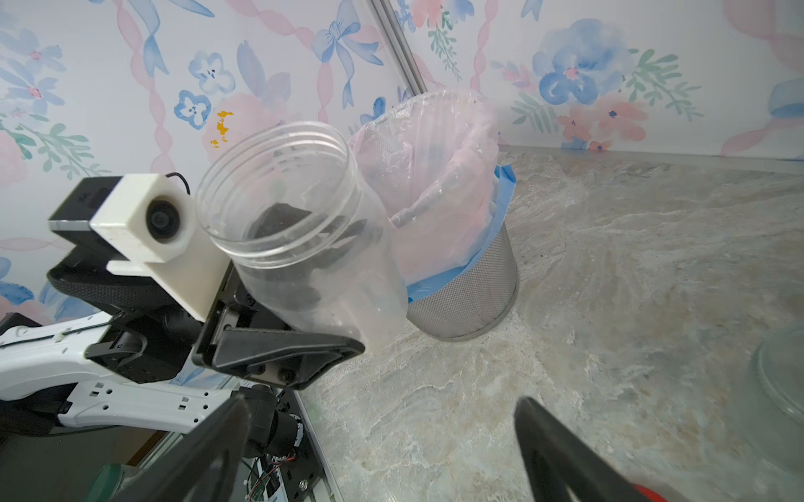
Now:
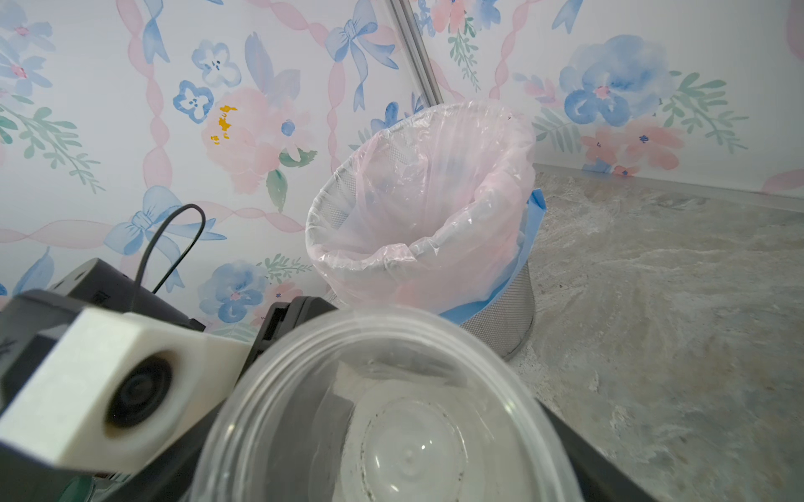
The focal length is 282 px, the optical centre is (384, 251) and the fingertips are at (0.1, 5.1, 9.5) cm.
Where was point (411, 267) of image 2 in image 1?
[394, 236]
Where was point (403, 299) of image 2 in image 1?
[390, 267]
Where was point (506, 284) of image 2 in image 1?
[482, 250]
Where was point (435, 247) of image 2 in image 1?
[413, 217]
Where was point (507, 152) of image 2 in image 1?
[472, 131]
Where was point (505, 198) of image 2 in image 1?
[470, 170]
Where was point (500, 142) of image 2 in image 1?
[468, 123]
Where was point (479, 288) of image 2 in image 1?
[457, 255]
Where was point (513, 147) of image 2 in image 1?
[477, 126]
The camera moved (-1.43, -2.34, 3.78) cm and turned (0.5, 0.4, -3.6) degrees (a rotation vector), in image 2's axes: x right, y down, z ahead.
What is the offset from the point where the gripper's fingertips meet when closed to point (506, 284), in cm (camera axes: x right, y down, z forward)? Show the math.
In image 1: (482, 250)
Lens distortion: small
Without the rotation = (482, 250) rotated by (-0.5, -0.4, 3.6) degrees = (480, 259)
Parallax in x = 480 - 506 = -26 px
Pixels from centre = 480 - 384 = 96 px
Depth = (focal length * move right - pixels from centre * move ahead) / parallax = (282 * (-1.43) - 96 * 3.78) / (-26) = (-403.26 - 362.88) / (-26) = -766.14 / (-26) = 29.5 cm
Right of the camera: about 12.8 cm
Down from the camera: about 3.3 cm
From the fingertips = (right, down, depth) - fingertips = (12.8, 3.3, 29.5) - (0.1, 5.1, 9.5) = (12.7, -1.8, 20.0) cm
Between the fingers? no
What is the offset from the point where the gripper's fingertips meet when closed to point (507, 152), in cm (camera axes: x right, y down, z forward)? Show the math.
In image 1: (472, 131)
Lens distortion: small
Without the rotation = (472, 131) rotated by (-0.5, -0.4, 3.6) degrees = (477, 140)
Parallax in x = 477 - 507 = -30 px
Pixels from centre = 477 - 384 = 93 px
Depth = (focal length * move right - pixels from centre * move ahead) / parallax = (282 * (-1.43) - 93 * 3.78) / (-30) = (-403.26 - 351.54) / (-30) = -754.8 / (-30) = 25.2 cm
Right of the camera: about 11.1 cm
Down from the camera: about -8.3 cm
From the fingertips = (right, down, depth) - fingertips = (11.1, -8.3, 25.2) - (0.1, 5.1, 9.5) = (11.0, -13.4, 15.7) cm
Between the fingers? no
